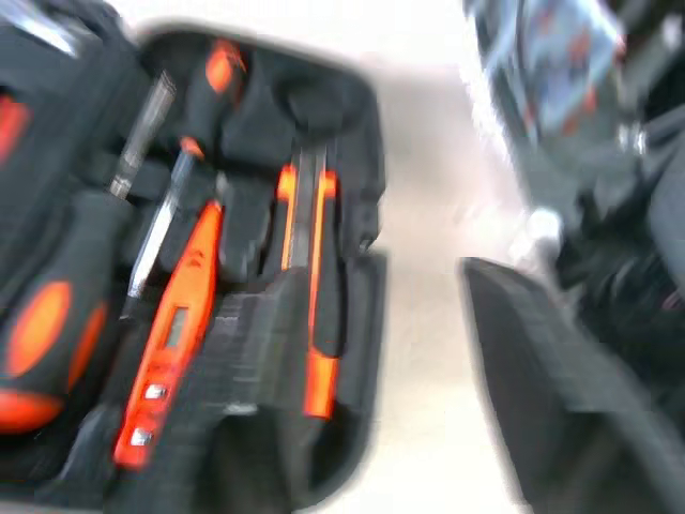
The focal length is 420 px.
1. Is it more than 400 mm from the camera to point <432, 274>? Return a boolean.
False
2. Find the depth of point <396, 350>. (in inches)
Roughly 7.1 in.
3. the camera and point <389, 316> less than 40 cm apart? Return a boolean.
True
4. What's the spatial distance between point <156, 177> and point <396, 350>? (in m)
I'd say 0.131 m.
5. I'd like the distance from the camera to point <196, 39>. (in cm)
24.1 cm from the camera.
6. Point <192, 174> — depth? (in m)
Depth: 0.194 m.
